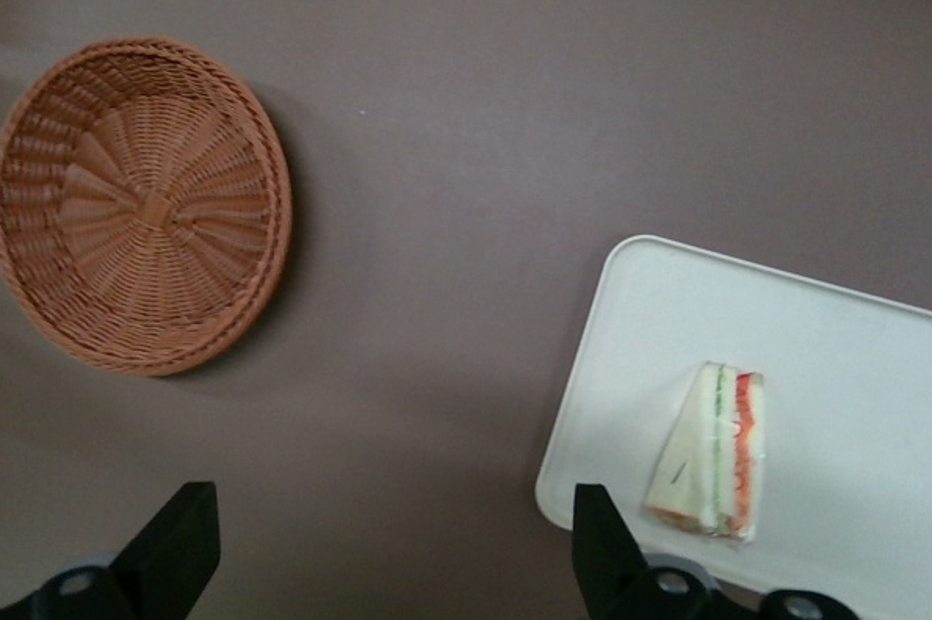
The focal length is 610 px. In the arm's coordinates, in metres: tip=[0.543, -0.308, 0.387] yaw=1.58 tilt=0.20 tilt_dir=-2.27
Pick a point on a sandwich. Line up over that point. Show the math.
Sandwich: at (705, 450)
Where the gripper would land: (496, 341)
Offset right in the image ≈ 0.163 m
Offset up in the image ≈ -0.076 m
Image right, in the arm's axes = (cos(yaw), sin(yaw)) = (cos(1.58), sin(1.58)) = (-0.009, 1.000)
Image up, in the arm's axes = (-sin(yaw), cos(yaw)) = (-1.000, -0.009)
Move = offset right × image right + offset up × image up = 0.163 × (-0.009, 1.000) + (-0.076) × (-1.000, -0.009) = (0.075, 0.164) m
Target = tip + move = (0.543, -0.308) + (0.075, 0.164) = (0.618, -0.144) m
Distance to move = √(0.075² + 0.164²) = 0.180 m
Already lined up (within 0.02 m)? 0.180 ≥ 0.02, so no
